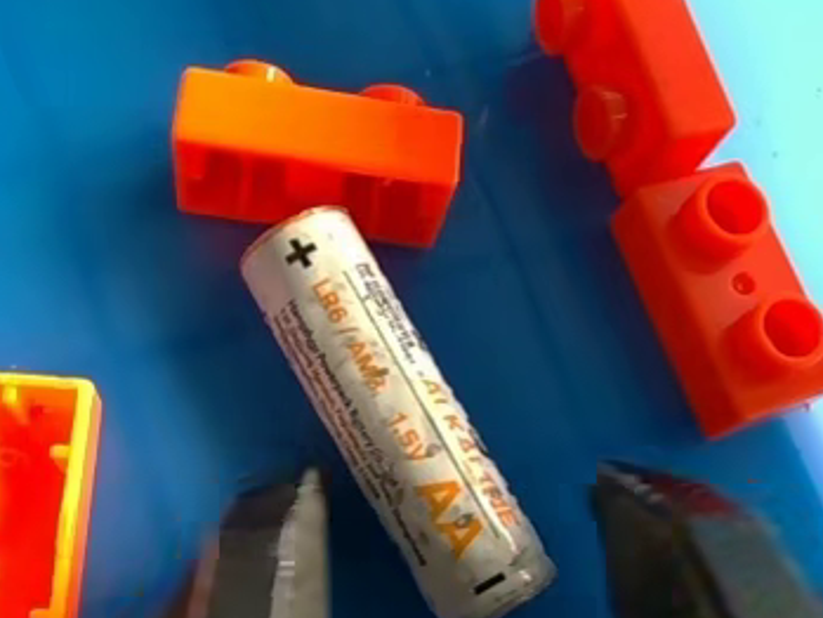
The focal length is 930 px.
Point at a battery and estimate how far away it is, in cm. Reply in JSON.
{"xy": [430, 480], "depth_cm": 9.8}
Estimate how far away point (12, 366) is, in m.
0.107
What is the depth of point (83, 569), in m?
0.099
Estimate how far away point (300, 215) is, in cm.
10.5
